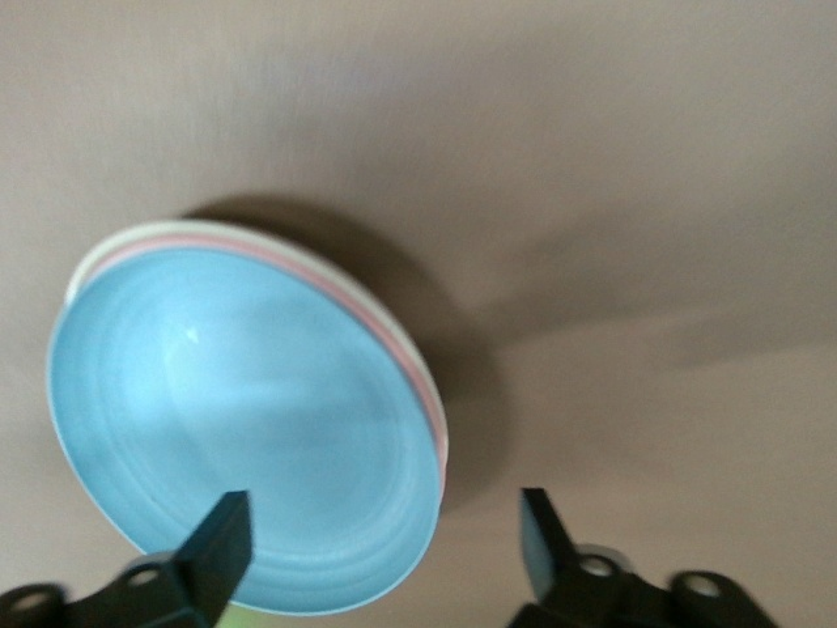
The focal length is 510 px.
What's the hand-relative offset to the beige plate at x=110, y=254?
Move the gripper 11.9cm left, 8.0cm up and 5.7cm forward.
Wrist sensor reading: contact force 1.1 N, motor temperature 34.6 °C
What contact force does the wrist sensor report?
The wrist sensor reports a contact force of 1.1 N.
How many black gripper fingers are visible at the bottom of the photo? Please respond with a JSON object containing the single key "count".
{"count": 2}
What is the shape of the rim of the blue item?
The rim of the blue item is round.
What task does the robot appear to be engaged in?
Handling stacked dishes
